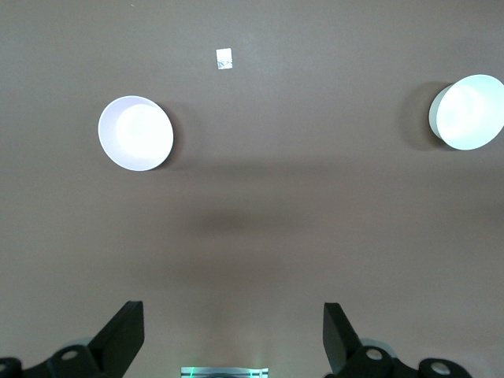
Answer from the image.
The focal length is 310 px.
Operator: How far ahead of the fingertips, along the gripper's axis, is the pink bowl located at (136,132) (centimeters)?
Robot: 37.0
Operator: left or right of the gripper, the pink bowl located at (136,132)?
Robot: left
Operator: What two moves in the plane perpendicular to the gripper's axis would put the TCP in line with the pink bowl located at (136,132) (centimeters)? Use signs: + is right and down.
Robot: [-19.2, -13.3]
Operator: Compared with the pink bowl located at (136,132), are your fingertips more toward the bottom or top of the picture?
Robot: bottom
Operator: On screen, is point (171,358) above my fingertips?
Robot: no
